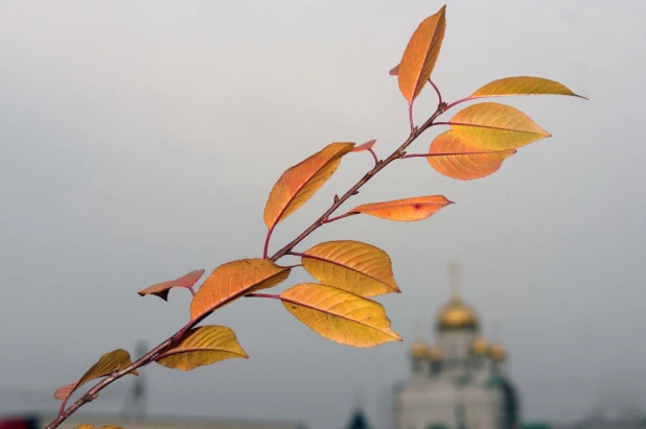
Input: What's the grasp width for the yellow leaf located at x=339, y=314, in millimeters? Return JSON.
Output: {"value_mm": 31}
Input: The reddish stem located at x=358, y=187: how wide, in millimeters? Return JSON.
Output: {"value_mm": 4}
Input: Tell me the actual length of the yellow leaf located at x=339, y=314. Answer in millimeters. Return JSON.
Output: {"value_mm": 78}
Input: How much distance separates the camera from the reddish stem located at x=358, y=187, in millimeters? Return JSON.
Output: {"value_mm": 725}
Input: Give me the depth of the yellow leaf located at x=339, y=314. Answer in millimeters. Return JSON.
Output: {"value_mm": 706}
